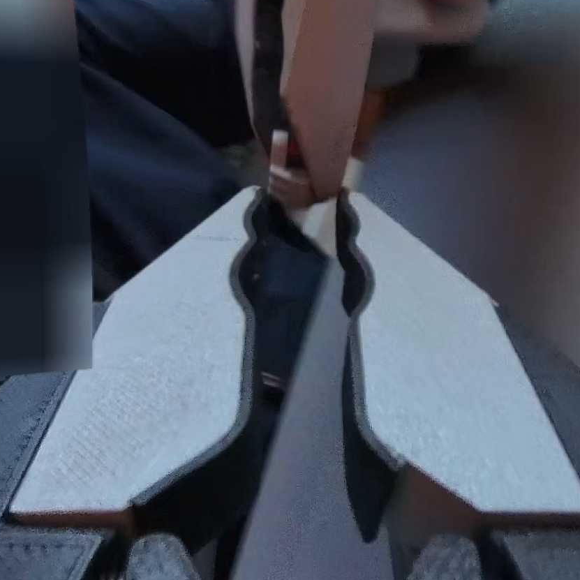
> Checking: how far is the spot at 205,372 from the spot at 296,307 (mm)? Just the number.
260
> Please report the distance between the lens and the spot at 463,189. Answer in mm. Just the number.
240
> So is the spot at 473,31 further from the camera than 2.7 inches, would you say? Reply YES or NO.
YES
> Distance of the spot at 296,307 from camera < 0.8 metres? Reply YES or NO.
YES
